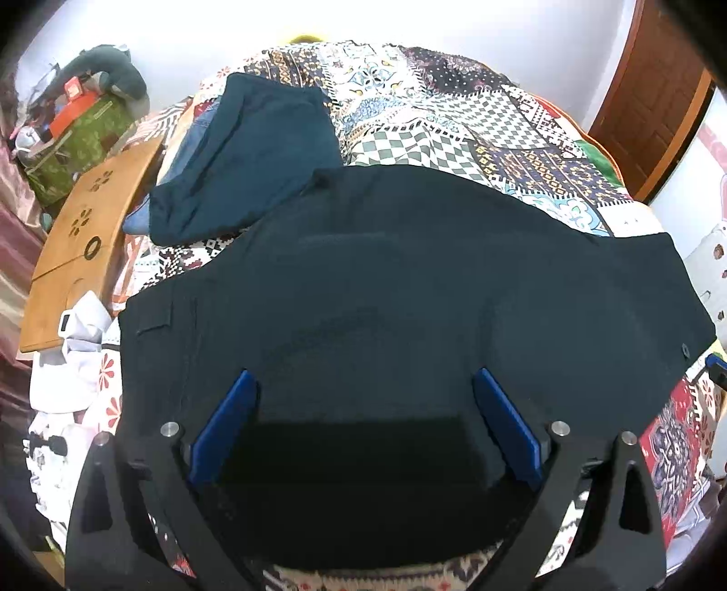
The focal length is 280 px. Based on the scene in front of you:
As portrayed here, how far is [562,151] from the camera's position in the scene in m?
0.345

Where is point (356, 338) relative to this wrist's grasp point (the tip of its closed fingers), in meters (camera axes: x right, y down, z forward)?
(-0.003, -0.014, 0.002)

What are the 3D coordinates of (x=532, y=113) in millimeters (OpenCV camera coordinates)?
(337, -360, 398)

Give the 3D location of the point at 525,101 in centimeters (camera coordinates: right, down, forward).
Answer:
(33.9, -40.5, 41.1)

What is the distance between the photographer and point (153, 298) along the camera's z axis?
0.634 feet

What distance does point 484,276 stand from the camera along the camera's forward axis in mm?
149

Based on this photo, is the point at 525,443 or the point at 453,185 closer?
the point at 525,443

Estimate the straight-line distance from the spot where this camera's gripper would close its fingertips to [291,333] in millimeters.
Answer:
40

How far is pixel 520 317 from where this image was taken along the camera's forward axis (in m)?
0.135

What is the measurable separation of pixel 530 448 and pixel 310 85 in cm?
63.2

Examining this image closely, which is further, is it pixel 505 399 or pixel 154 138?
pixel 154 138

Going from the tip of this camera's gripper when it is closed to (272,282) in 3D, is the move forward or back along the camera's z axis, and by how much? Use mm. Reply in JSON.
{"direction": "forward", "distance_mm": 26}

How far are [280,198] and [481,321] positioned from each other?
0.746 feet

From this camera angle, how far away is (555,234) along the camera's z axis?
0.597 feet

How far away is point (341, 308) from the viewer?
140 millimetres

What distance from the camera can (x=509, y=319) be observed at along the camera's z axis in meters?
0.134

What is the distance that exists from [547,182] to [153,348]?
1.638 feet

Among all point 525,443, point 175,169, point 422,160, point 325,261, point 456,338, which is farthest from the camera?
point 175,169

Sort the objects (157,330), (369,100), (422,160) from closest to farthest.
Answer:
(157,330)
(422,160)
(369,100)

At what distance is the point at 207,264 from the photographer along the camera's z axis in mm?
192

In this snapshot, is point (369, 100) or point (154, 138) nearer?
point (369, 100)

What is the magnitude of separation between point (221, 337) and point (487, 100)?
597 millimetres

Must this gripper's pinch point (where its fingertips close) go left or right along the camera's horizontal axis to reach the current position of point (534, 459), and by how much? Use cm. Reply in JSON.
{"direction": "right", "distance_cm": 4.9}

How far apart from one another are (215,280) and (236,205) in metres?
0.130

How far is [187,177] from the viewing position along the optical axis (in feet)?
0.892

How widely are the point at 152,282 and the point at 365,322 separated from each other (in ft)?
0.858

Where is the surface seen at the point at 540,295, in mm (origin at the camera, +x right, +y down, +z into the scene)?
(105, 1, 144)
